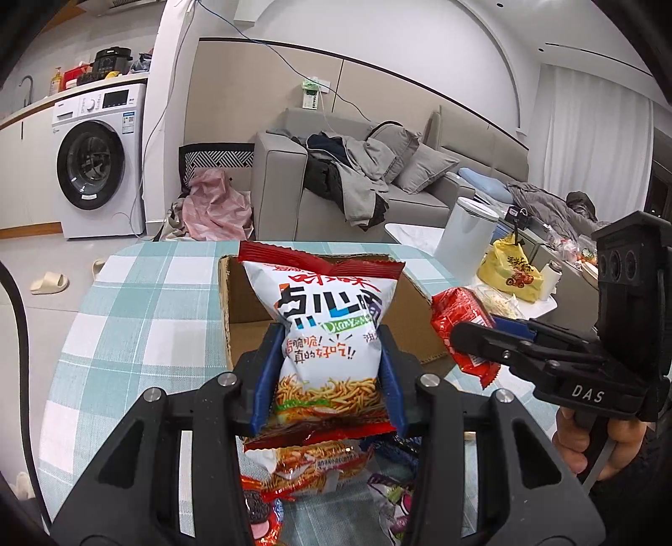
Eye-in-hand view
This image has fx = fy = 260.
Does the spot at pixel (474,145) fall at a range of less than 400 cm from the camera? Yes
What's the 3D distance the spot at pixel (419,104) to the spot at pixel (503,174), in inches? 55.0 in
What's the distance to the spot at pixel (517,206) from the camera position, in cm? 191.1 cm
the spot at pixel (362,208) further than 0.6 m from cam Yes
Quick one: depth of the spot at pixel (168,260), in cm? 39.2 cm
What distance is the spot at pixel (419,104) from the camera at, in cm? 187.8 cm
